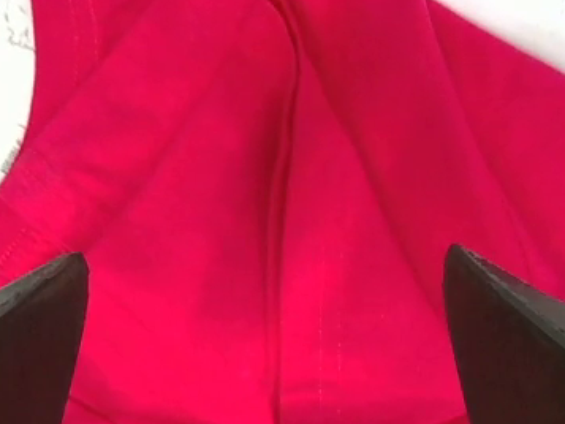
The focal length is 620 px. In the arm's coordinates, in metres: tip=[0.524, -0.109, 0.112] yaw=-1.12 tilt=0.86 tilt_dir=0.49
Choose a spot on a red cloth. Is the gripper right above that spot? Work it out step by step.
Red cloth: at (269, 132)
Going straight down, the gripper lands at: (277, 236)
Error right in the image: about -0.003 m
Error up in the image: about 0.039 m
Image right, in the arm's axes = (cos(yaw), sin(yaw)) = (cos(-1.12), sin(-1.12)) = (0.436, -0.900)
Image up, in the arm's axes = (-sin(yaw), cos(yaw)) = (0.900, 0.436)
Move = error right * image right + error up * image up = -0.003 * (0.436, -0.900) + 0.039 * (0.900, 0.436) = (0.034, 0.020) m
Target = tip + move = (0.524, -0.109) + (0.034, 0.020) = (0.558, -0.089) m
Distance to move = sqrt(0.034^2 + 0.020^2) = 0.039 m
Lined up (within 0.02 m)? 0.039 >= 0.02, so no
